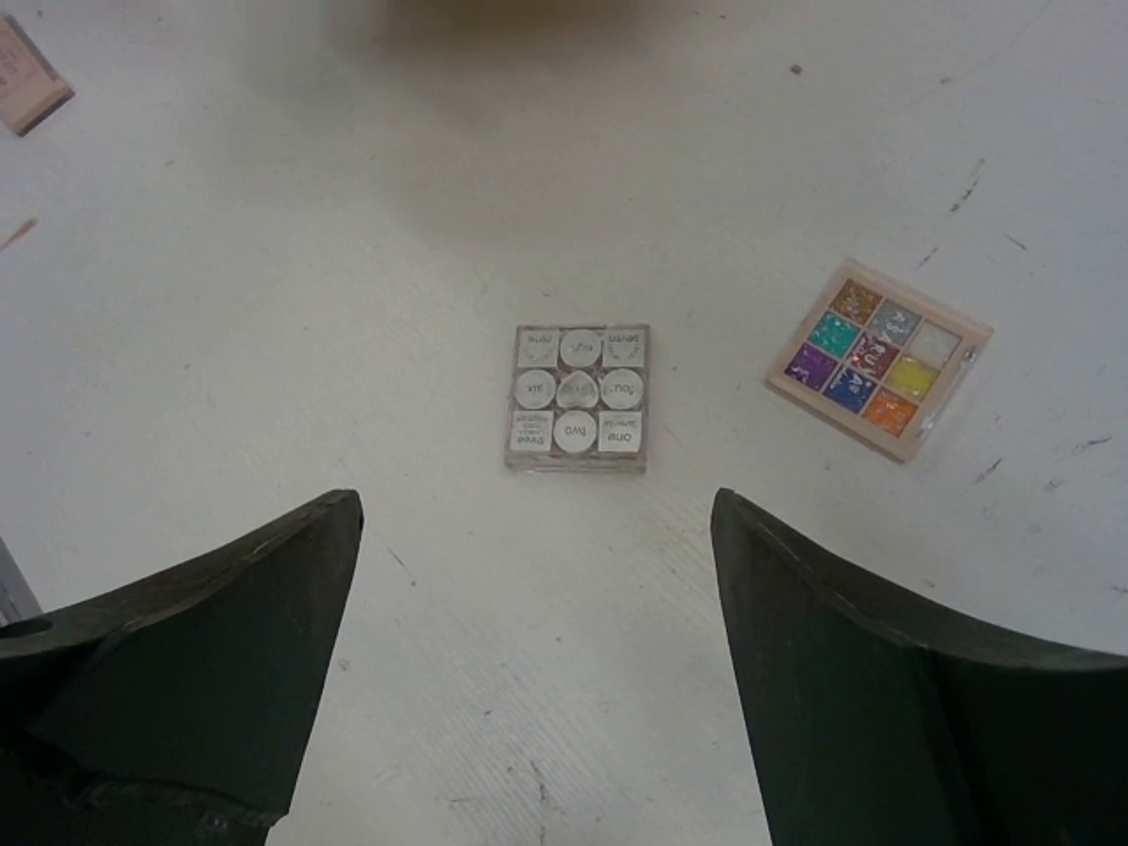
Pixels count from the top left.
The multicoloured square palette located at 878,353: how wide?
[A] 2.8 in
[B] 1.3 in
=> [A]
What's the z-distance of the multicoloured square palette located at 878,353 from the camera?
[A] 7.5 in
[B] 12.1 in
=> [B]
Does the silver square palette located at 582,378 have a width larger than 1.2 in?
[A] No
[B] Yes
=> [B]
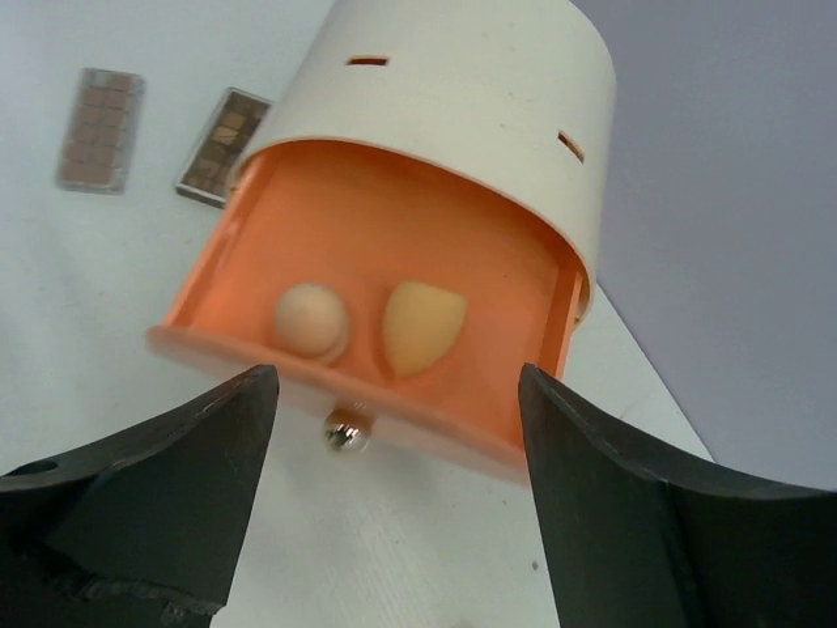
The tan egg-shaped sponge located at 423,314: how wide?
[A] 0.8 in
[B] 1.5 in
=> [B]
What's the z-distance of the tan egg-shaped sponge located at 423,314 from the camera?
[A] 10.4 in
[B] 5.9 in
=> [A]
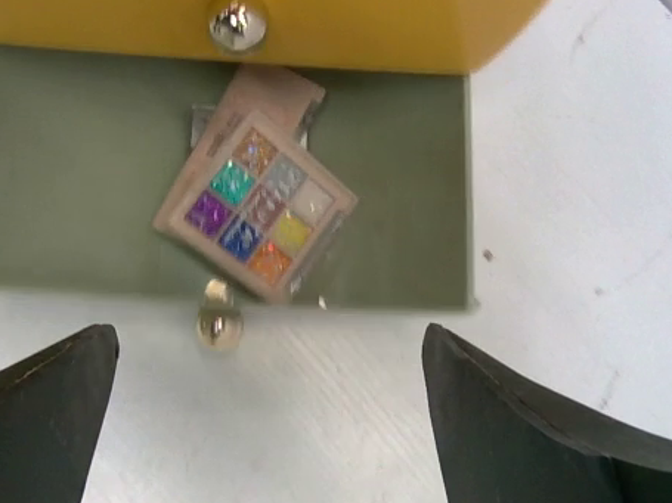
The colourful square palette located at 265,210: how wide?
[A] 0.9 in
[B] 2.8 in
[C] 0.5 in
[D] 1.6 in
=> [B]
What's the z-distance of the colourful square palette located at 265,210 from the camera?
[A] 11.2 in
[B] 6.4 in
=> [A]
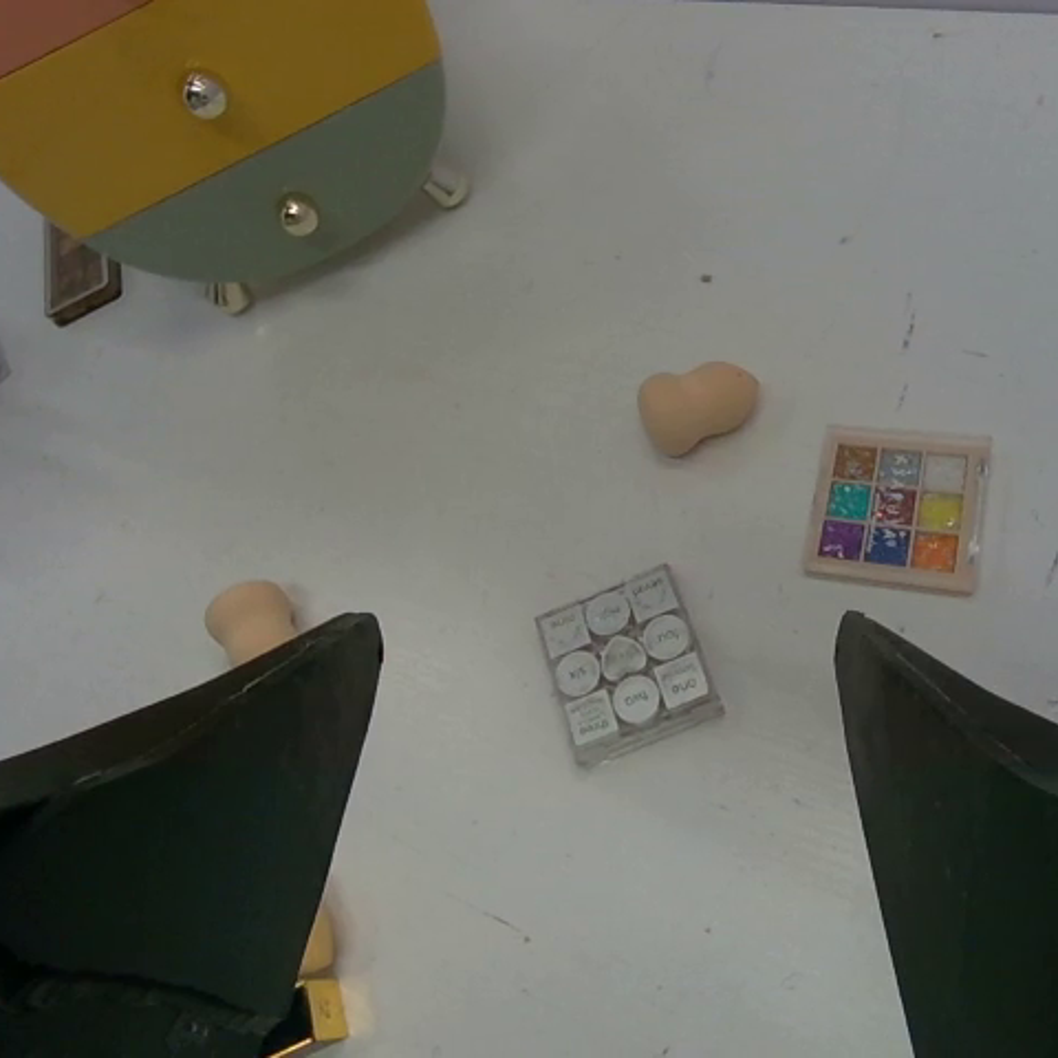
The square palette located at 898,501: how wide?
[A] 2.8 in
[B] 1.5 in
[C] 5.1 in
[D] 0.8 in
=> [A]
What's the z-distance of the knob located at 203,93 from the camera?
[A] 3.9 in
[B] 16.0 in
[C] 7.9 in
=> [B]
